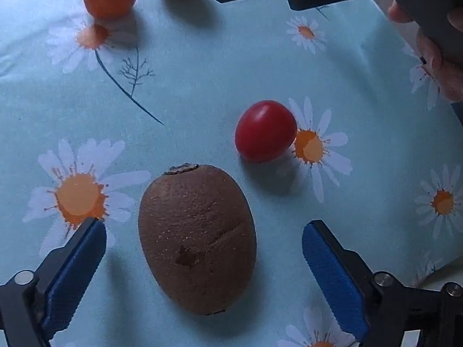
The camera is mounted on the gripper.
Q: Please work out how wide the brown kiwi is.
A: 0.05 metres
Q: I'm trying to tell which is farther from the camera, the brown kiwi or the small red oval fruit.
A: The small red oval fruit is more distant.
